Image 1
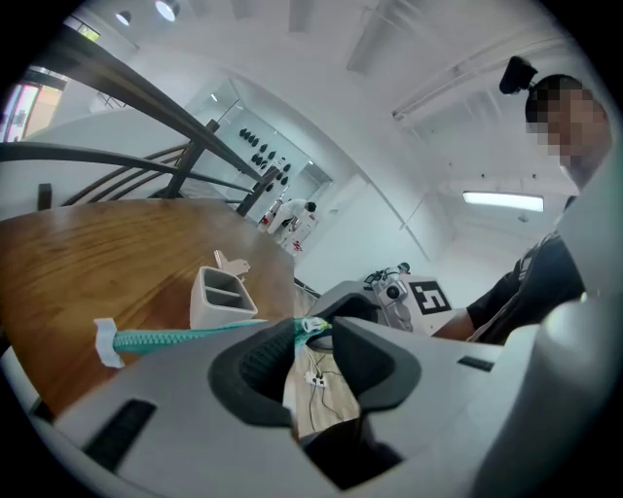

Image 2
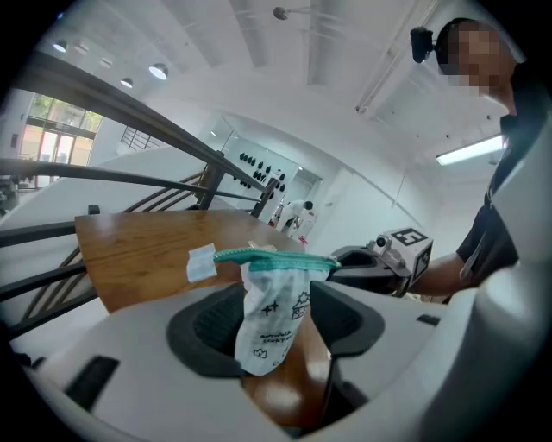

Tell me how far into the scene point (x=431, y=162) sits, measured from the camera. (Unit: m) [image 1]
2.26
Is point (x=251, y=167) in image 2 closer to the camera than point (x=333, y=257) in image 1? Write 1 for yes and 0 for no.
0
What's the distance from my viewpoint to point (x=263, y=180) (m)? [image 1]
1.88
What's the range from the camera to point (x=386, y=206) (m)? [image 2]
2.16
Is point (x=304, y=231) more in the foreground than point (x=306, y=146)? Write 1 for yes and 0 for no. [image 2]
0
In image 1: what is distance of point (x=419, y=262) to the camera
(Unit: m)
2.89
